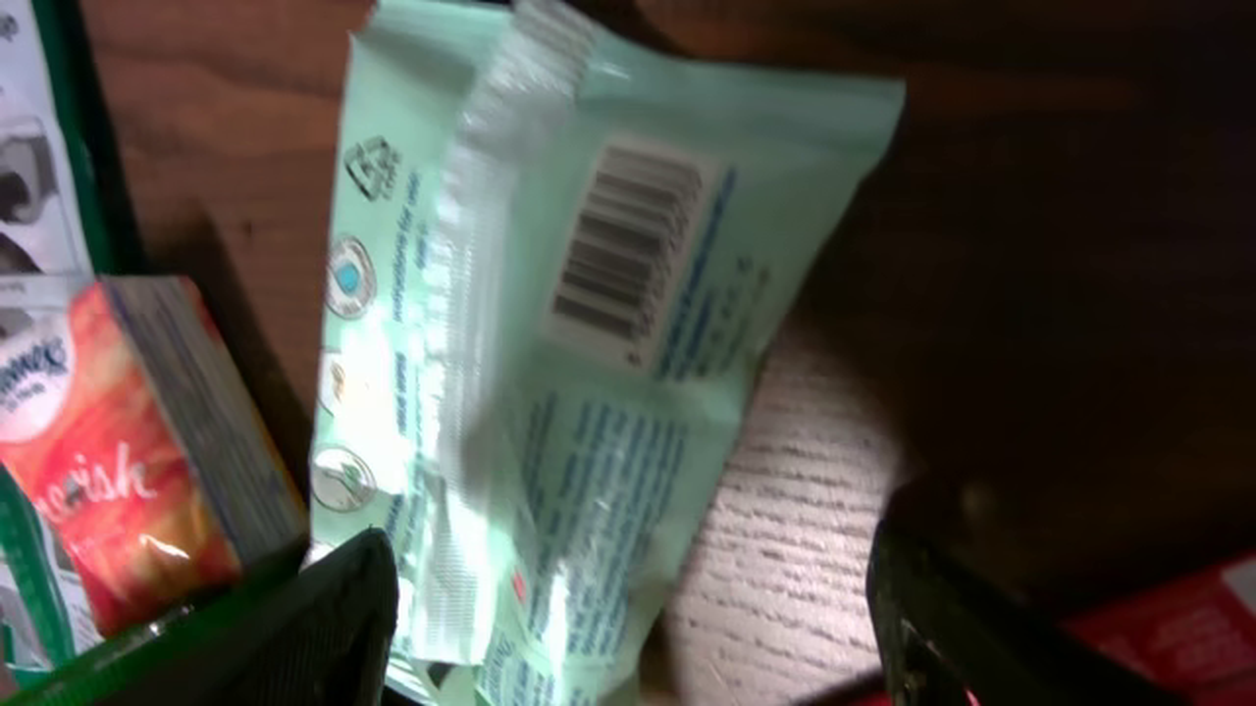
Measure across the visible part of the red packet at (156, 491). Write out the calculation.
True size ≈ 6.6 cm
Edge pixels: (68, 313), (204, 587)
Apparent size = √((204 − 68)² + (587 − 313)²) = 306 px
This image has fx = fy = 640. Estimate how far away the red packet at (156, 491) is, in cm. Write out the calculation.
Depth = focal length × true size / apparent size = 640 × 6.6 / 306 = 13.8 cm
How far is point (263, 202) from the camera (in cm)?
14.1
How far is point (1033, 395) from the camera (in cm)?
8.3
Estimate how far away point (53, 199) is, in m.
0.160
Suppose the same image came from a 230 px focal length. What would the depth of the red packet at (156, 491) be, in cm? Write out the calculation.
Depth = focal length × true size / apparent size = 230 × 6.6 / 306 = 5.0 cm
